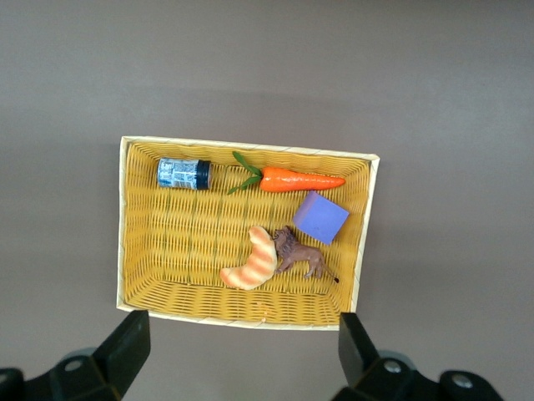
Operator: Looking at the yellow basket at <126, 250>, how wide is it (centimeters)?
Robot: 38.0
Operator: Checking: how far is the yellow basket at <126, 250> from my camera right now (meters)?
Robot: 0.514
